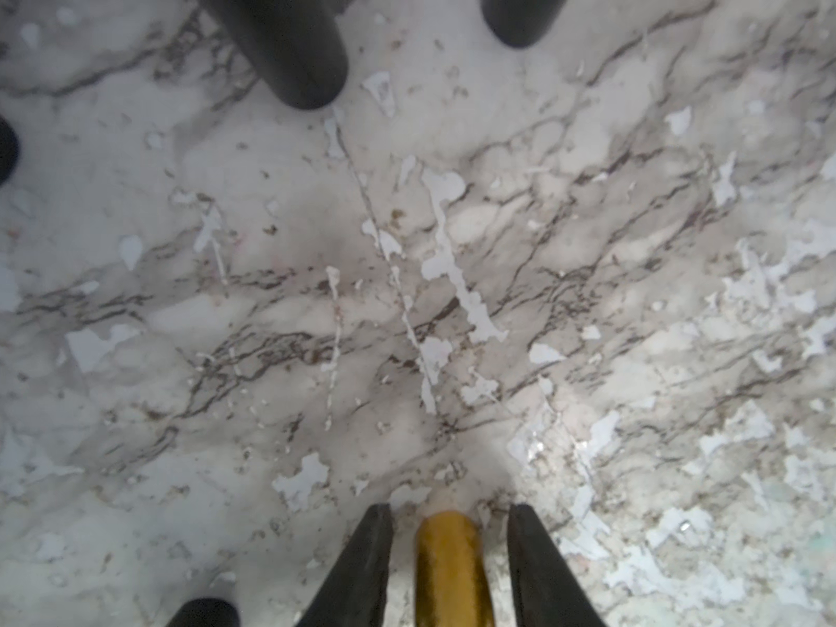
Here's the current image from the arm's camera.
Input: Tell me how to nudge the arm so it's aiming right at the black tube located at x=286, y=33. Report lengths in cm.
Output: Correction is 2.8 centimeters left and 10.2 centimeters up.
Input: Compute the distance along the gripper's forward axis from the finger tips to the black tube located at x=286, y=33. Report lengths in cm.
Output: Close to 1.3 centimeters.
